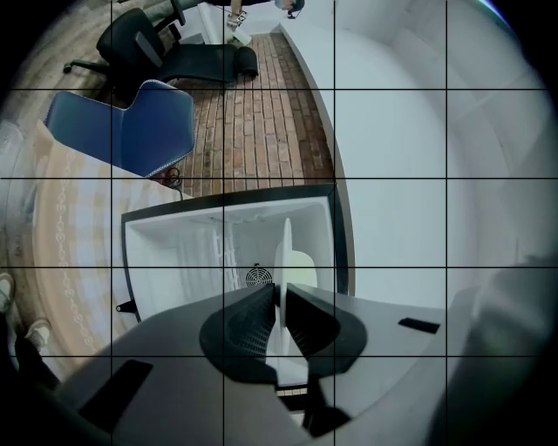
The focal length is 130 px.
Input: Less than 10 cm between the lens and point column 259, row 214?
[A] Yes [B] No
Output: [B]
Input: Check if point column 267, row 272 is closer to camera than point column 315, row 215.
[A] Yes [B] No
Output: [B]
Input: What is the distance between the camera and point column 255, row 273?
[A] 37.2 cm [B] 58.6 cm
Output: [A]
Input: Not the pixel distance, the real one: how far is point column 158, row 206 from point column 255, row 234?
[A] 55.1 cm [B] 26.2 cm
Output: [B]
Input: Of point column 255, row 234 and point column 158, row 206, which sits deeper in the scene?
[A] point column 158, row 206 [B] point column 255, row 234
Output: [B]
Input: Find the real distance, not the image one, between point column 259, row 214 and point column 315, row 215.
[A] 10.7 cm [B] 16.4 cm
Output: [A]
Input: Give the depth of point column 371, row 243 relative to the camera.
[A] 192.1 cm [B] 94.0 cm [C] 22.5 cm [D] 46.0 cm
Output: [D]
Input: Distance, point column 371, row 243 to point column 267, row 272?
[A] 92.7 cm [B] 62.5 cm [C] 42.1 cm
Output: [C]
